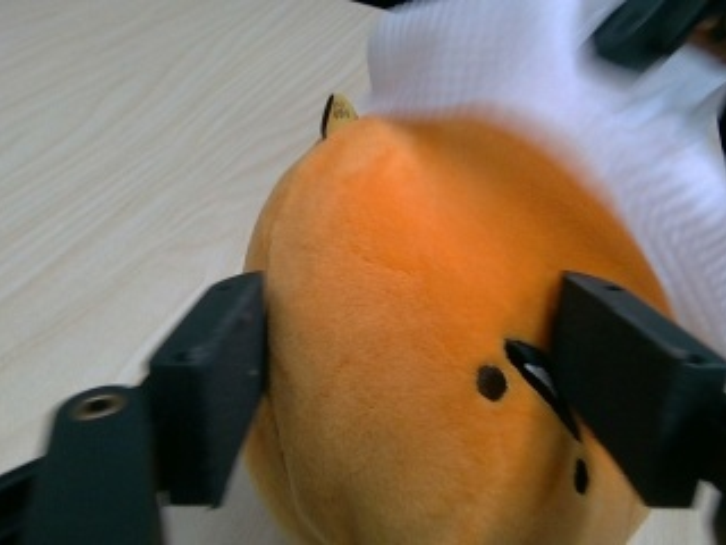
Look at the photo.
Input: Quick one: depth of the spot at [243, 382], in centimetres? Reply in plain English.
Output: In this image, the depth of the spot at [243, 382] is roughly 8 cm.
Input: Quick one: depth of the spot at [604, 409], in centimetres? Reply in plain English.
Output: In this image, the depth of the spot at [604, 409] is roughly 8 cm.
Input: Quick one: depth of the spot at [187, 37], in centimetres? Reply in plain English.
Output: In this image, the depth of the spot at [187, 37] is roughly 36 cm.
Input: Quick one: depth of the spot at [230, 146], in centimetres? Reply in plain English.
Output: In this image, the depth of the spot at [230, 146] is roughly 27 cm.
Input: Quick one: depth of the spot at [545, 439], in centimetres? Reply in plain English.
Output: In this image, the depth of the spot at [545, 439] is roughly 8 cm.
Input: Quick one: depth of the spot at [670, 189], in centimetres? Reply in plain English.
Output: In this image, the depth of the spot at [670, 189] is roughly 12 cm.
